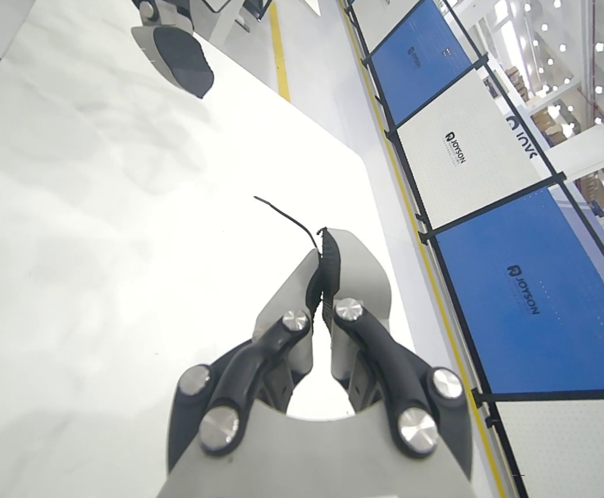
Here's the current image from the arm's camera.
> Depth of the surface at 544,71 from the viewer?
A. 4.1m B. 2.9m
A
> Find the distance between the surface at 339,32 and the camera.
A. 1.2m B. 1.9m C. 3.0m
C
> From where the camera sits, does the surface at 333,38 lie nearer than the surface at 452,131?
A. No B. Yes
A
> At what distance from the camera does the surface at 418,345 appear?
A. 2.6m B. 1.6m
B
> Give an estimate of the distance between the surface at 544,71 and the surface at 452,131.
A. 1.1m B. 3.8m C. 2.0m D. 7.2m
B
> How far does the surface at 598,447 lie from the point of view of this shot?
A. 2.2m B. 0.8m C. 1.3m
C
